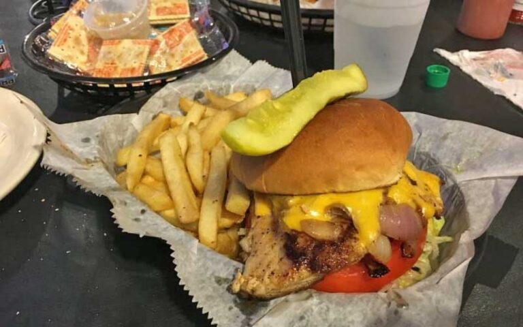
the sandwich z distance from camera: 18.0 inches
estimated depth of the sliced tomato: 18.3 inches
camera-nearest of the melted cheddar cheese at (358, 204) and the pile of french fries: The melted cheddar cheese
point-to-point distance the spot at (205, 265)–the pile of french fries at (192, 169): 3.5 inches
Euclidean the pickle slice at (291, 112)–the sliced tomato at (362, 277): 4.2 inches
the pickle slice range from camera: 17.8 inches
camera-to-spot at (205, 265) distance: 18.4 inches
